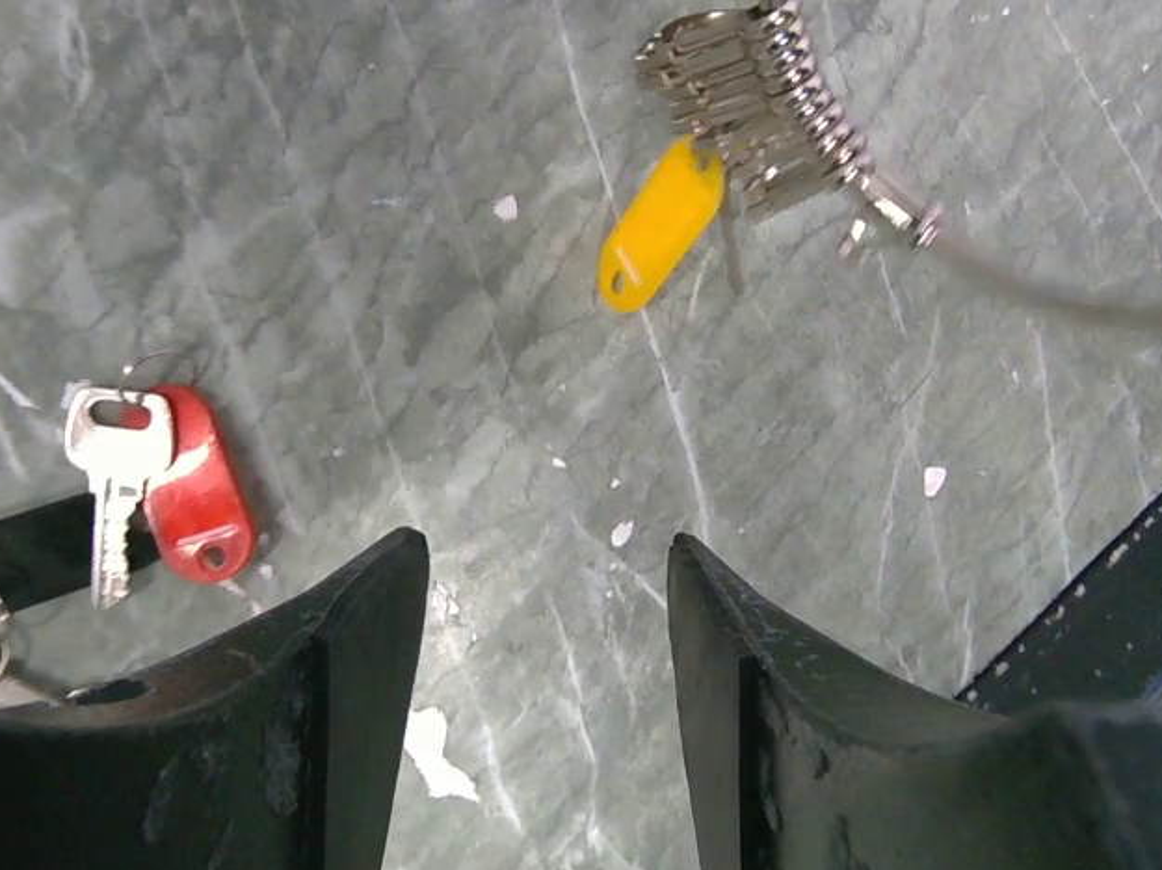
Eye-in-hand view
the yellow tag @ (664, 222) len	0.046 m
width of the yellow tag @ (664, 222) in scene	0.019 m
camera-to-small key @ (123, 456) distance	0.186 m
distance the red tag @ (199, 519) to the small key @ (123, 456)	0.022 m
